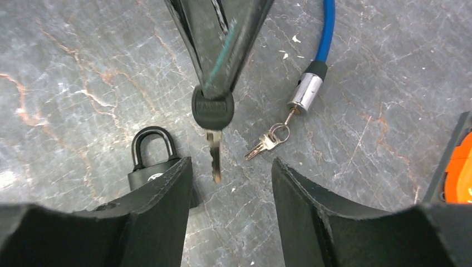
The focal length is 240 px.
Query: If the camera were centred on the padlock and should pan to centre the key at column 268, row 143, which pan direction would be an error, left or right?
Result: left
Query: Counting the padlock and the key at column 268, row 143, how many lie further right in the image than the key at column 268, row 143: one or none?
Result: none
